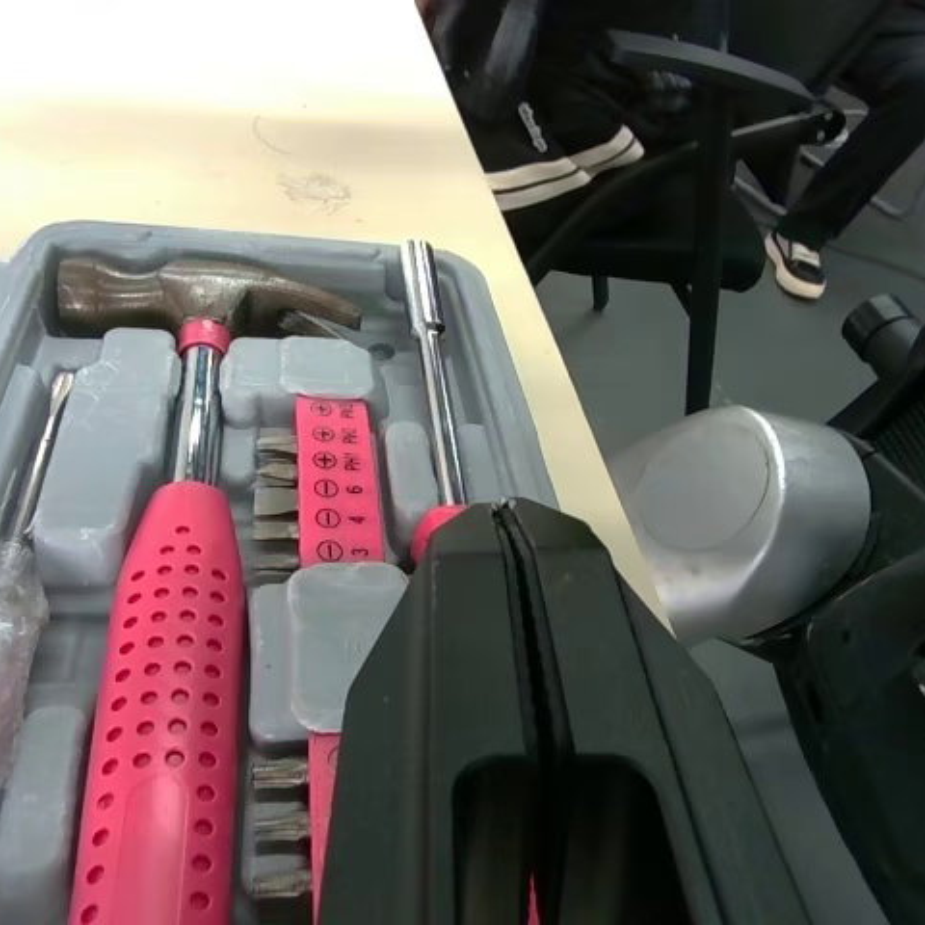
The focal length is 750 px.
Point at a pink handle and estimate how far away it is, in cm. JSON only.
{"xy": [157, 848], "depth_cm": 9.9}
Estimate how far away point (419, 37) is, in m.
0.40
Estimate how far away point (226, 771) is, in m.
0.11
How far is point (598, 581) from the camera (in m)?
0.07
